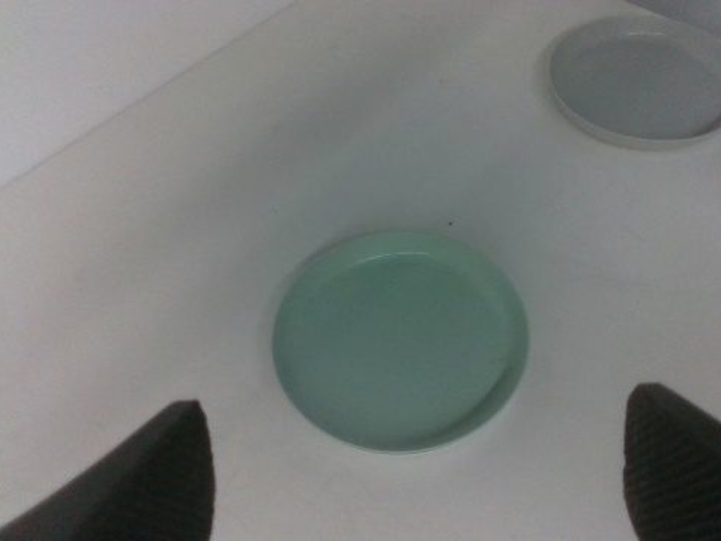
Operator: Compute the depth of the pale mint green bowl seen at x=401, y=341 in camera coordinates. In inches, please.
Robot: 20.3 in
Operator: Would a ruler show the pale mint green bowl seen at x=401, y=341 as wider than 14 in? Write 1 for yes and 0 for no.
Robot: 0
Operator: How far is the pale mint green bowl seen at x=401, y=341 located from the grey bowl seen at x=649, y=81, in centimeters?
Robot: 37.9 cm
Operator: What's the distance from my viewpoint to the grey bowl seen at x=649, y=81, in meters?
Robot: 0.675 m
